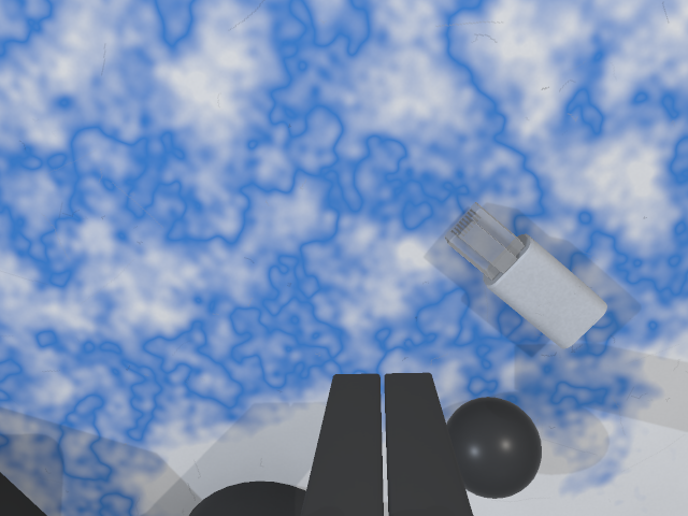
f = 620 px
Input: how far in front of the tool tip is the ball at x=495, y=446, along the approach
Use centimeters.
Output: 1.8 cm from the fingertips.
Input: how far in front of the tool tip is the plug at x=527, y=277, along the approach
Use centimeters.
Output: 2.9 cm from the fingertips.
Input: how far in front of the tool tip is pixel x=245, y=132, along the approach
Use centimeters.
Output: 3.7 cm from the fingertips.
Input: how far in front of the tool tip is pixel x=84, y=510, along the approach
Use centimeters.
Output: 3.9 cm from the fingertips.
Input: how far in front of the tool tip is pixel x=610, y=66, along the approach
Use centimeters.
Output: 3.9 cm from the fingertips.
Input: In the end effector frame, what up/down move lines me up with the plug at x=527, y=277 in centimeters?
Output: 1.8 cm up.
